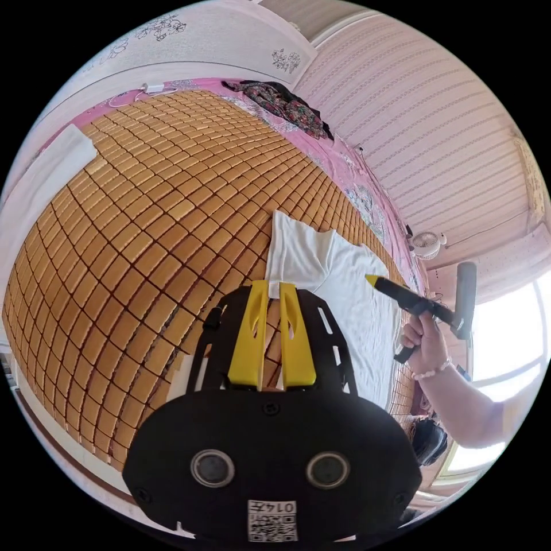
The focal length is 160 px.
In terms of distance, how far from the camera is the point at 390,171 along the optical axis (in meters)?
1.465

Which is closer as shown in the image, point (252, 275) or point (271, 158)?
point (252, 275)

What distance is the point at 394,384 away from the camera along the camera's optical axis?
0.545m

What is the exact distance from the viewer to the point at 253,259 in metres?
0.320

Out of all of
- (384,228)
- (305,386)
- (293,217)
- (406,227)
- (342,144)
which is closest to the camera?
(305,386)

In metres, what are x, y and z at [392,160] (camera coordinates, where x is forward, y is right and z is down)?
(1.343, 1.423, -1.502)

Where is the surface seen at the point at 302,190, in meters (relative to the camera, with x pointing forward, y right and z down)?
(0.491, 0.086, -0.309)

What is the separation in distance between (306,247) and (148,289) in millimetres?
353

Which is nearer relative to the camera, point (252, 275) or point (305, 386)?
point (305, 386)

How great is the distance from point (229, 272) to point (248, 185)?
0.244m

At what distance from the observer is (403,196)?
5.266 ft

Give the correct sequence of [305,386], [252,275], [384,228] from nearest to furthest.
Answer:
[305,386], [252,275], [384,228]

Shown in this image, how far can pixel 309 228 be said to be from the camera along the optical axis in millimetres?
433

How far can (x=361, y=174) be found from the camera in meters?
1.117

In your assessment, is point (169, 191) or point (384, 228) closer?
point (169, 191)

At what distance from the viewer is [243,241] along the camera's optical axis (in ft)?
1.043

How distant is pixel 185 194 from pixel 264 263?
222 millimetres

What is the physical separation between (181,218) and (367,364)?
65.6 centimetres

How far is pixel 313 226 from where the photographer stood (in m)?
0.458

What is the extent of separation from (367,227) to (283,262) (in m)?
0.649

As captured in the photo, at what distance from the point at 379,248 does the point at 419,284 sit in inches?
40.46

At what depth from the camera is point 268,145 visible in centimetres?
47.4

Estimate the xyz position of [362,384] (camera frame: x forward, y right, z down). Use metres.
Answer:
(0.416, 0.274, 0.329)
